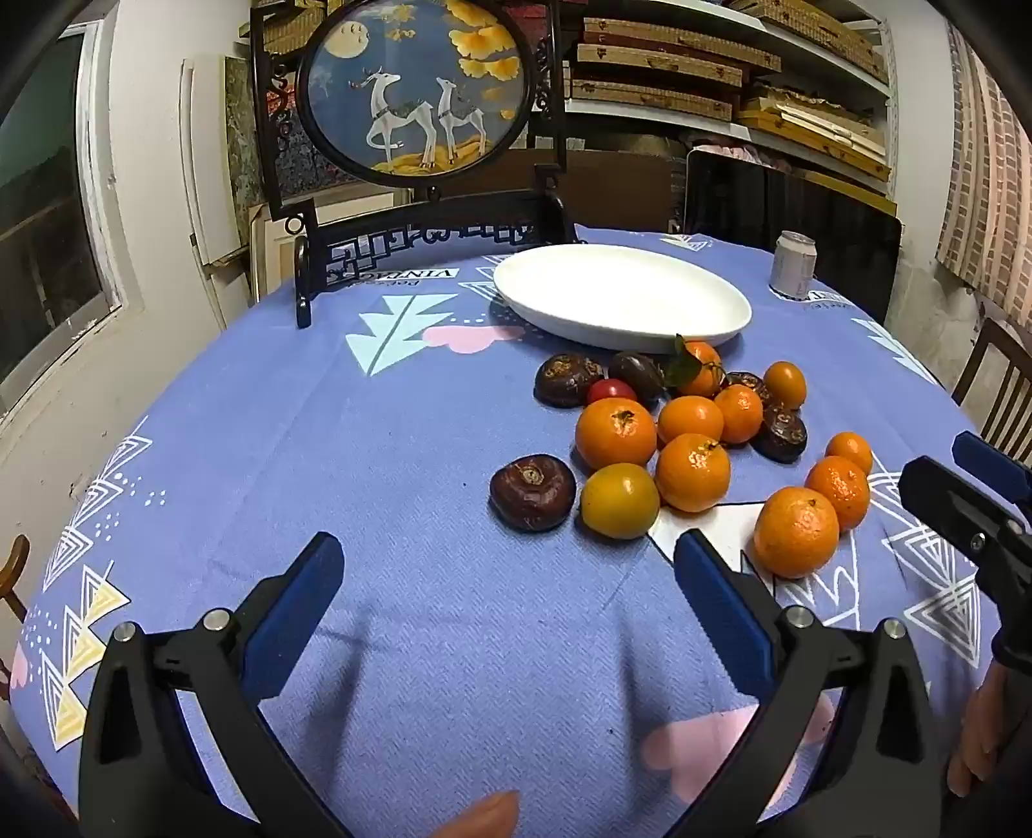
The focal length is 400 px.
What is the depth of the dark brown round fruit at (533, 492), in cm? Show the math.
Physical size: about 4.1 cm
Edges: (489, 492), (575, 492)
Size in pixels = 575 - 489 = 86 px
Depth = focal length * physical size / size in pixels = 400 * 4.1 / 86 = 19.1 cm
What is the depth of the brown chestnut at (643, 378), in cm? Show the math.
Physical size: about 3.9 cm
Edges: (614, 355), (662, 393)
Size in pixels = sqrt((662 - 614)^2 + (393 - 355)^2) = 61 px
Depth = focal length * physical size / size in pixels = 400 * 3.9 / 61 = 25.6 cm
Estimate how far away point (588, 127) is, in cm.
101.0
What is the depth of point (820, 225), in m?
0.888
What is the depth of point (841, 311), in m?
0.405
